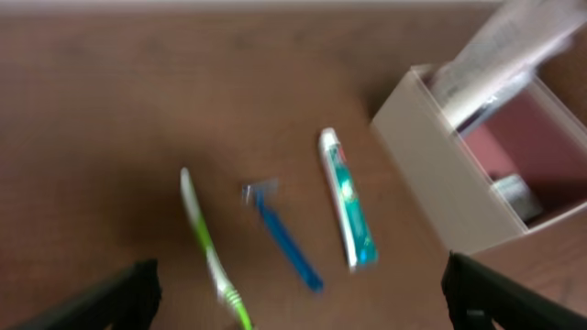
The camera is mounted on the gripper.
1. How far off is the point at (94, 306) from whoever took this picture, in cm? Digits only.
6.6
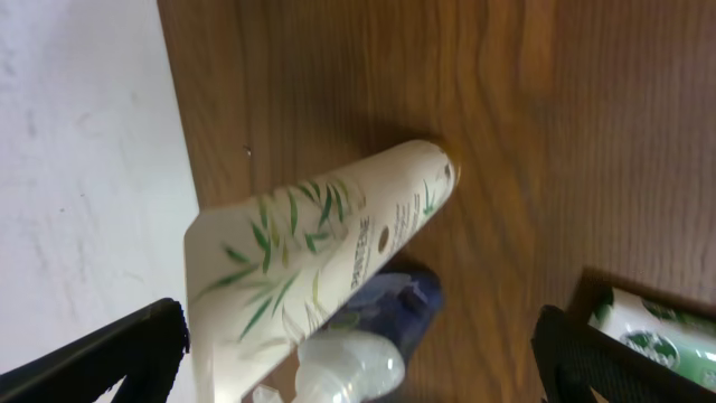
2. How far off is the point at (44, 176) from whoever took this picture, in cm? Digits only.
29.1
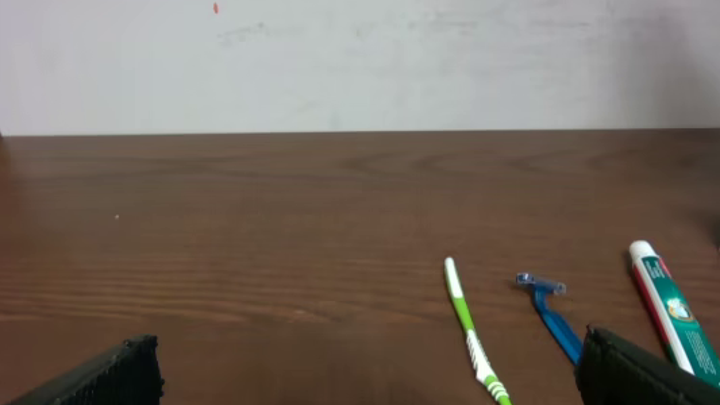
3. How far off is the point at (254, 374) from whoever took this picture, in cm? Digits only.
28.5
